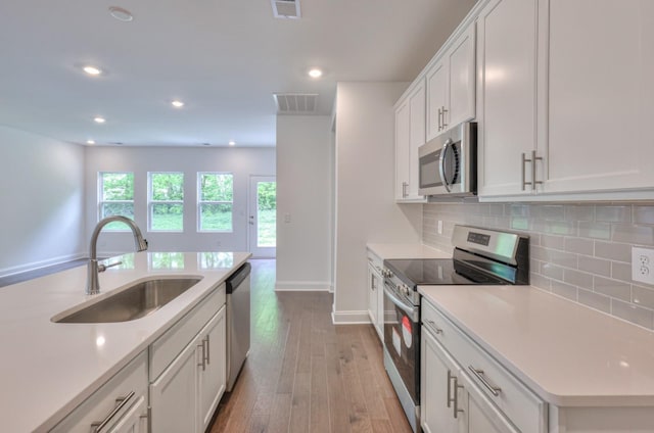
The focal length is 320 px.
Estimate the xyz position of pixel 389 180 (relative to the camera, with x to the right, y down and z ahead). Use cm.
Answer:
(67, -39, 339)

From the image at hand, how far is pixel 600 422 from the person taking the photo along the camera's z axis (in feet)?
2.50

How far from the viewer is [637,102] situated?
0.86 m

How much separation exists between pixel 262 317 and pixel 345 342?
1.13 m

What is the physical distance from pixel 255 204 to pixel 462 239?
6.05m

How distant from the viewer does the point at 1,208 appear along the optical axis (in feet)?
18.0

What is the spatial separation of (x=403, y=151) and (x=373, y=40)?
1003 millimetres

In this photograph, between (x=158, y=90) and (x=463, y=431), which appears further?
(x=158, y=90)

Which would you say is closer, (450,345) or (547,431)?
(547,431)

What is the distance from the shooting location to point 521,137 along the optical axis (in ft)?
4.30

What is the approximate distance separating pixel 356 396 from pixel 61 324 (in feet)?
5.76

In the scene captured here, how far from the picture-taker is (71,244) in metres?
7.12

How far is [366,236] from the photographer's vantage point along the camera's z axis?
3398 millimetres

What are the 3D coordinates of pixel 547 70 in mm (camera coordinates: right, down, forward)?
(811, -536, 1169)

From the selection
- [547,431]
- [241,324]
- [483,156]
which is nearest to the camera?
[547,431]

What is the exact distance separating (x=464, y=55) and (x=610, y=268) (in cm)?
128

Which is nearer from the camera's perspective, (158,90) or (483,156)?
(483,156)

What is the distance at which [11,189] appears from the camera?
18.6ft

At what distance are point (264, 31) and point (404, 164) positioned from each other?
1.64m

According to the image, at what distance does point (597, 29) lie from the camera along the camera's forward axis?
0.97 m

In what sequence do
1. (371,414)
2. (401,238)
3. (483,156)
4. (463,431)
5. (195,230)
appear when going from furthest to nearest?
(195,230), (401,238), (371,414), (483,156), (463,431)

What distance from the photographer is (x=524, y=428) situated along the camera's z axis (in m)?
0.85

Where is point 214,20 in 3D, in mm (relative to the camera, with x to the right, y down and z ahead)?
(-822, -1425, 2312)
